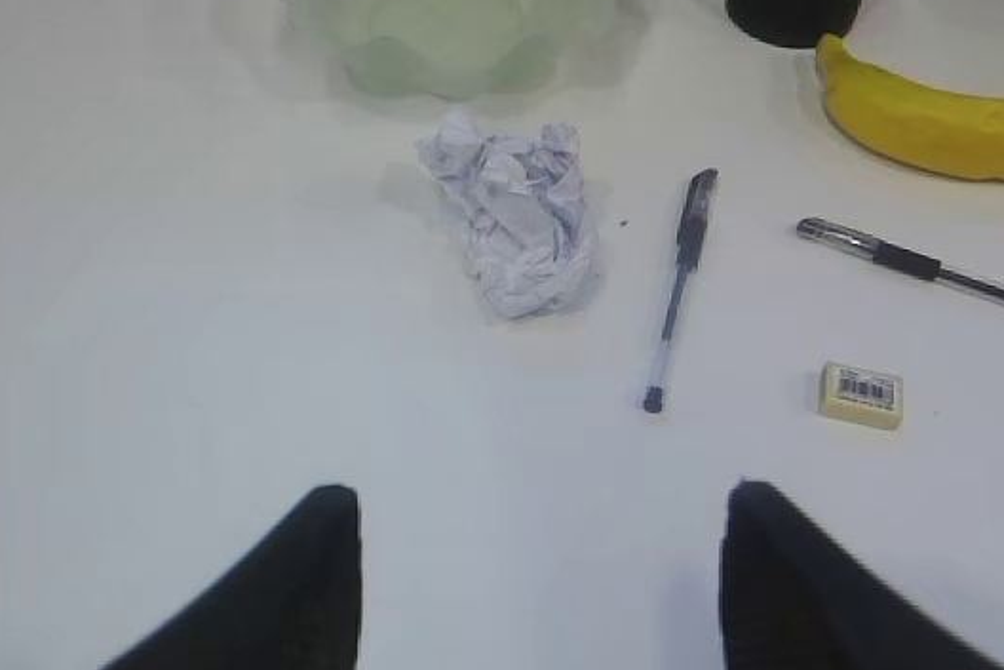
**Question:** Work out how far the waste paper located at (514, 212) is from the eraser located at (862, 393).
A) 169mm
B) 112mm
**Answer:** A

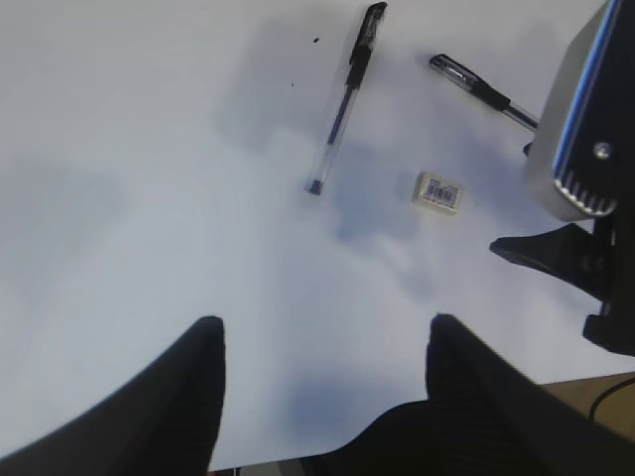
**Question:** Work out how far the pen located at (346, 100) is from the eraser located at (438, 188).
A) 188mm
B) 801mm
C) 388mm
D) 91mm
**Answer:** D

